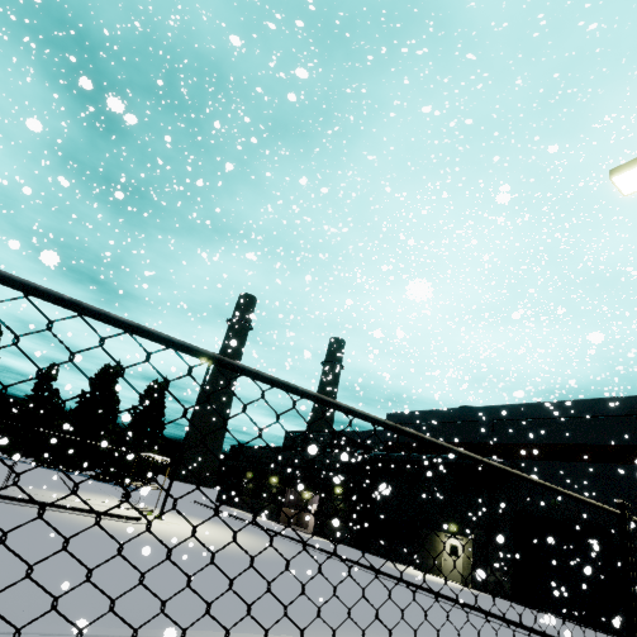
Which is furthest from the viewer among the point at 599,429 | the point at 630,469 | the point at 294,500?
the point at 294,500

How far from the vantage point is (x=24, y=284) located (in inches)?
46.0

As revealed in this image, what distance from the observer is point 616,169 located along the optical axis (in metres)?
8.38

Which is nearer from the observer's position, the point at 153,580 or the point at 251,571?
the point at 153,580

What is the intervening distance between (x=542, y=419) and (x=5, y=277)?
28177mm

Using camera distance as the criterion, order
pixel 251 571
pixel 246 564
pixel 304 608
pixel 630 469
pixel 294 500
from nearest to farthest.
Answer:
pixel 304 608, pixel 251 571, pixel 246 564, pixel 630 469, pixel 294 500

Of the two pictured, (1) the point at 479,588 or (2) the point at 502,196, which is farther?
(1) the point at 479,588

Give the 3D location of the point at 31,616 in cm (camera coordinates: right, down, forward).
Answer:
(-491, 510, 668)

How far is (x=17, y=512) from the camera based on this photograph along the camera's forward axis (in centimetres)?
1559

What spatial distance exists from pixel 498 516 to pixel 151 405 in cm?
3786

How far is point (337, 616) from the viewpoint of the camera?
443 inches

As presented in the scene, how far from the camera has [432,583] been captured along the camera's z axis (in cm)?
2097

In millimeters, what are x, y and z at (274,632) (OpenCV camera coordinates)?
(-982, 6940, 8684)

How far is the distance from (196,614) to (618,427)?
22.2m

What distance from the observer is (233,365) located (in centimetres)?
148

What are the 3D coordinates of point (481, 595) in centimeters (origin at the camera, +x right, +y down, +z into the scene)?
(838, 1432, 2049)

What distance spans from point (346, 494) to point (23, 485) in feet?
77.4

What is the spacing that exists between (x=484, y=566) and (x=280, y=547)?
11997mm

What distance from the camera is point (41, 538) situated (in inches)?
482

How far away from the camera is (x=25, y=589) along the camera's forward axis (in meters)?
7.82

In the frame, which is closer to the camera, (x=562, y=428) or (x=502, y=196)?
(x=502, y=196)

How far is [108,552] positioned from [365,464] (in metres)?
25.1

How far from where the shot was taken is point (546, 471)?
23106 millimetres
